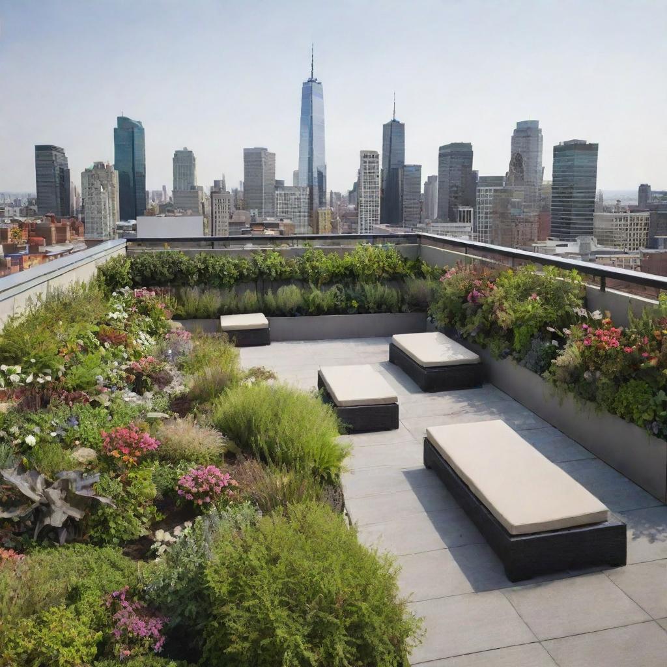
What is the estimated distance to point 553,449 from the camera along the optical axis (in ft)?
15.1

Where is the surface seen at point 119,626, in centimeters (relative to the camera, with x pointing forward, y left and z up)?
(227, 79, -108)

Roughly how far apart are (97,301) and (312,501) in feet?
14.1

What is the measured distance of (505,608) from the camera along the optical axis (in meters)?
2.77

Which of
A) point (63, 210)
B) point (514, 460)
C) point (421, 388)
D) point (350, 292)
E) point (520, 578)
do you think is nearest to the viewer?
point (520, 578)

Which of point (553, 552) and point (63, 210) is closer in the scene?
point (553, 552)

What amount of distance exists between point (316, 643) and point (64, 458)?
1824 mm

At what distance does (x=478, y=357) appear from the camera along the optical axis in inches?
241

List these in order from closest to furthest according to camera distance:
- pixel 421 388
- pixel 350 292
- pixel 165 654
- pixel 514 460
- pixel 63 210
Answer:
pixel 165 654 → pixel 514 460 → pixel 421 388 → pixel 350 292 → pixel 63 210

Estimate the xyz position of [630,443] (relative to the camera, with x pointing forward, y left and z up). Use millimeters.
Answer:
(4094, -1977, -731)

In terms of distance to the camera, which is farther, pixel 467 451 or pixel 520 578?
pixel 467 451

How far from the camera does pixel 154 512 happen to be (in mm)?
3213

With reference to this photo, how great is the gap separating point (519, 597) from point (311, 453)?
1.49 meters

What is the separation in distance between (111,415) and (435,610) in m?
2.51

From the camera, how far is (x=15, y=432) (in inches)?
138

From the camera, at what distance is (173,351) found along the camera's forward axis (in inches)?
245

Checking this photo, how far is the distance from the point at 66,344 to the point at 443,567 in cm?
325

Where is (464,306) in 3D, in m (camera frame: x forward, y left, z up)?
(6.56, -1.40, 0.29)

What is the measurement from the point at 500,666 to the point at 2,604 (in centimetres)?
187

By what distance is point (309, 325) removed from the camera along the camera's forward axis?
28.2 ft

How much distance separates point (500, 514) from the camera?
302 cm

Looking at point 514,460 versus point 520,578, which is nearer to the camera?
point 520,578

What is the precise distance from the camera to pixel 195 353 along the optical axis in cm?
616
